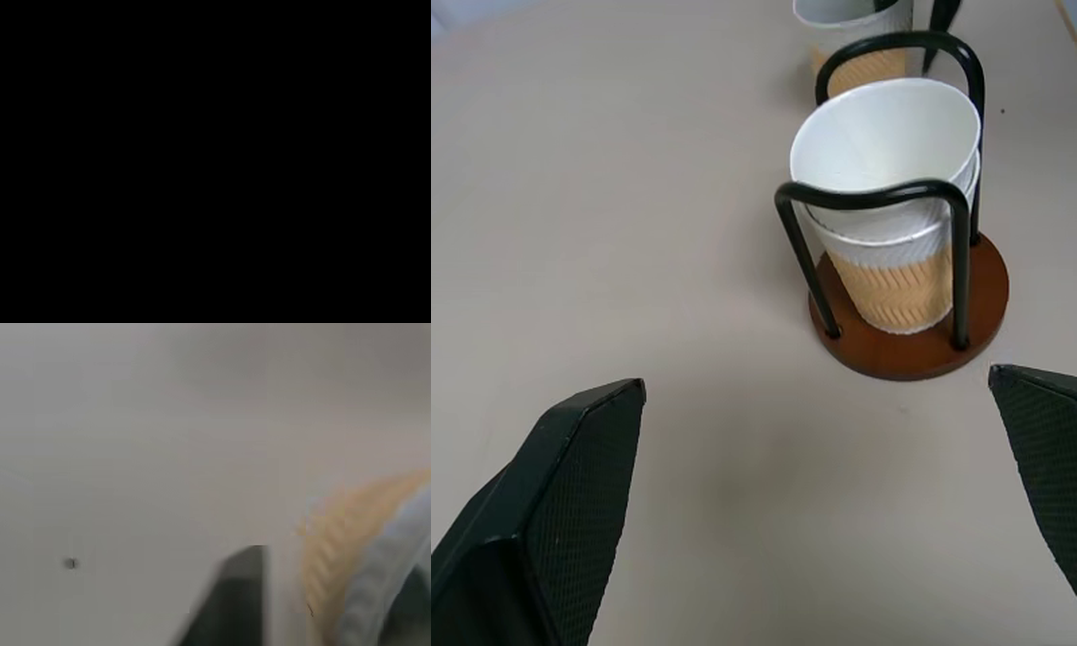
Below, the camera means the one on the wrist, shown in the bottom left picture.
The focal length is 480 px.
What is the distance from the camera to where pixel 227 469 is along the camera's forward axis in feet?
0.520

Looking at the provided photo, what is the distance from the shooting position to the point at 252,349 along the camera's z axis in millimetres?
157

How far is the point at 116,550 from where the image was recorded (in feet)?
0.518

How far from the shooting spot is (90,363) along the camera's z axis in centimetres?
15.3

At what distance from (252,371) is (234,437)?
22 millimetres

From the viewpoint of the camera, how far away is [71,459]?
154 millimetres

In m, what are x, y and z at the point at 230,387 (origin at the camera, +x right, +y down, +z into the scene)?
(0.005, -0.031, 0.157)

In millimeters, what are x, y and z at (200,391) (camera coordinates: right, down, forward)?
(-4, -29, 156)

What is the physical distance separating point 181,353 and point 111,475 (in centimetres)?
4.4

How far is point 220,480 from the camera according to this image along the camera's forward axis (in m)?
0.158

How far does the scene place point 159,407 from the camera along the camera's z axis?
15.6 cm

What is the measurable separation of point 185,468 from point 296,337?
5.6 centimetres

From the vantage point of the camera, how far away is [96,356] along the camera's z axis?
0.152m

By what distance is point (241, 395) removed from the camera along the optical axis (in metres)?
0.158

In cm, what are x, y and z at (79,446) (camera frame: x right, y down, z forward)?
(-4.2, -1.2, 15.4)
